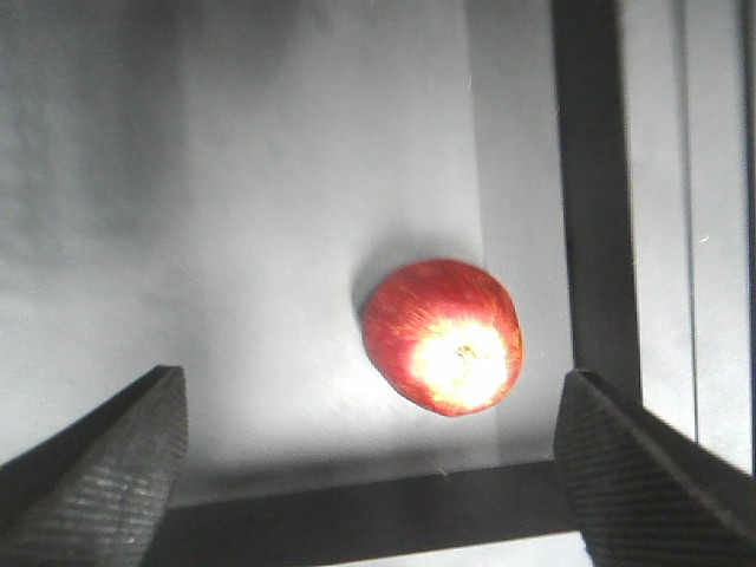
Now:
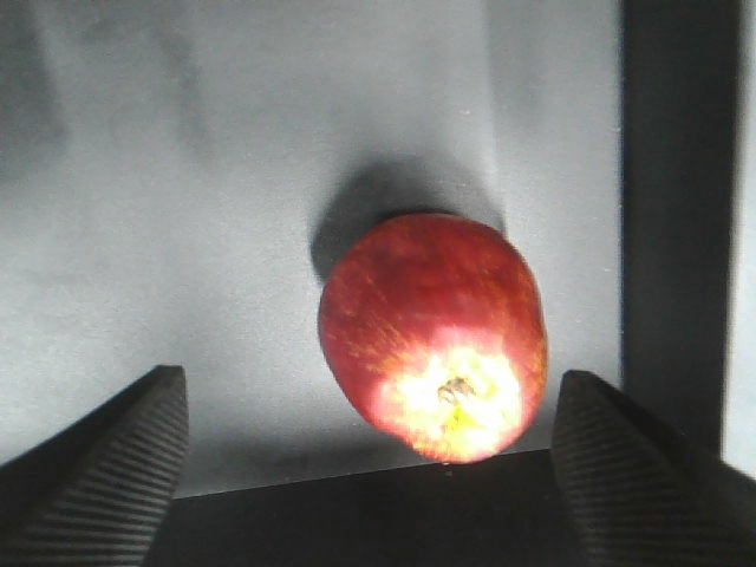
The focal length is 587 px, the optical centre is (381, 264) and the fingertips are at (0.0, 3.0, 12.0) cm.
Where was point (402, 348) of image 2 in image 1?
[430, 322]
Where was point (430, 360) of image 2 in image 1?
[448, 330]
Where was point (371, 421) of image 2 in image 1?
[406, 378]
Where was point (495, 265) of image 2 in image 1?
[486, 282]
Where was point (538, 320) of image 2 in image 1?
[515, 315]
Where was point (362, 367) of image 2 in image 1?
[401, 340]
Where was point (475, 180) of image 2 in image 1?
[467, 245]
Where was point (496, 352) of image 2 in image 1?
[490, 327]
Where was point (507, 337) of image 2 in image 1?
[496, 318]
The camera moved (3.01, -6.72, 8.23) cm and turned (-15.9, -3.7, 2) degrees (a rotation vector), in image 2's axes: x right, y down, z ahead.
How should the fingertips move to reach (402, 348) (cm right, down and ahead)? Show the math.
Same point in image 1: (430, 322)
Lens distortion: small
With the camera's turn undone = (430, 322) rotated by (15.9, 3.7, -2) degrees = (469, 155)
Disparity in y = 155 − 348 = -193 px
Pixels from centre = 155 − 264 = -109 px
Depth = (focal length × move down − pixels from centre × move ahead) ÷ disparity = (587 × (-6.72) − (-109) × 8.23) ÷ (-193) = (-3944.64 − (-897.07)) ÷ (-193) = -3047.57 ÷ (-193) = 15.8 cm
Right of the camera = (x − centre x) × depth ÷ focal length = (402 − 381) × 15.8 ÷ 587 = 0.6 cm
Down from the camera = (y − centre y) × depth ÷ focal length = (348 − 264) × 15.8 ÷ 587 = 2.3 cm
From the fingertips = (right, down, depth) − fingertips = (0.6, 2.3, 15.8) − (0.0, 3.0, 12.0) = (0.6, -0.7, 3.8) cm
If I closed now, would that point be between the fingertips? no
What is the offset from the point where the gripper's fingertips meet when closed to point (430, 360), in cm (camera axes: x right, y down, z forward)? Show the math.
Same point in image 1: (448, 330)
Lens distortion: small
With the camera's turn undone = (448, 330) rotated by (15.9, 3.7, -2) degrees = (487, 163)
Disparity in y = 163 − 360 = -197 px
Pixels from centre = 163 − 264 = -101 px
Depth = (focal length × move down − pixels from centre × move ahead) ÷ disparity = (587 × (-6.72) − (-101) × 8.23) ÷ (-197) = (-3944.64 − (-831.23)) ÷ (-197) = -3113.41 ÷ (-197) = 15.8 cm
Right of the camera = (x − centre x) × depth ÷ focal length = (430 − 381) × 15.8 ÷ 587 = 1.3 cm
Down from the camera = (y − centre y) × depth ÷ focal length = (360 − 264) × 15.8 ÷ 587 = 2.6 cm
From the fingertips = (right, down, depth) − fingertips = (1.3, 2.6, 15.8) − (0.0, 3.0, 12.0) = (1.3, -0.4, 3.8) cm
If I closed now, would that point be between the fingertips? no
